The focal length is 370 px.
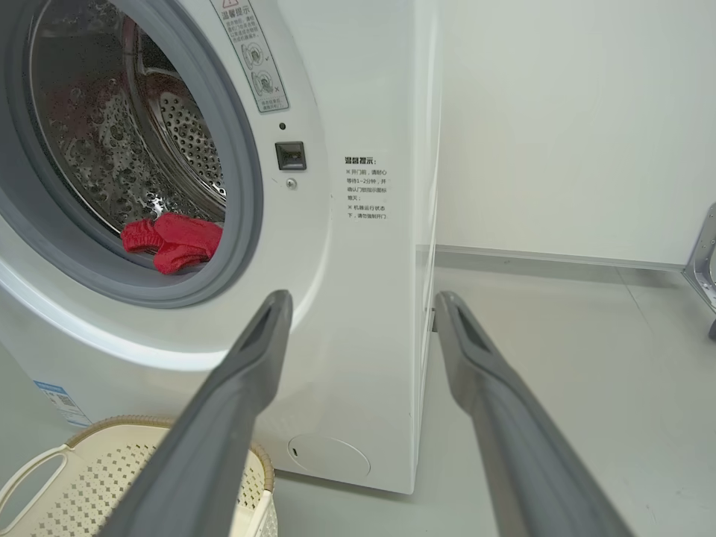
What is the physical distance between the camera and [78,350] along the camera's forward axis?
0.44 metres

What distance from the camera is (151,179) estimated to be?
0.66 metres

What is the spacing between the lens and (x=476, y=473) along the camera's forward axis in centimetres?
49.7

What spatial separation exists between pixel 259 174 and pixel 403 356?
20.0cm

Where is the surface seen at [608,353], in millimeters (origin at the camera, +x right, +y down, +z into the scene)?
(478, 161, 690)

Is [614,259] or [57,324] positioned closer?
[57,324]

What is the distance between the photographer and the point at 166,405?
453mm

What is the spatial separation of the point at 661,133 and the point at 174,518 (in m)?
0.93

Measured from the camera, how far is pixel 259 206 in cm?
30.8

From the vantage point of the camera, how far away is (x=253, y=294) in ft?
1.17

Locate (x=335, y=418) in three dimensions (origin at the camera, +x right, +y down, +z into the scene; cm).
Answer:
(-2.6, 16.9, 39.9)

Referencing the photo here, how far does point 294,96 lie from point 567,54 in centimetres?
65.7

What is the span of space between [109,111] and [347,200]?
576mm

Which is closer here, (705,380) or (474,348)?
(474,348)

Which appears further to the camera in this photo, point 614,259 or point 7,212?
point 614,259

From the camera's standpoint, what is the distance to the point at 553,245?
33.63 inches

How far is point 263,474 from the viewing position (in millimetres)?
380
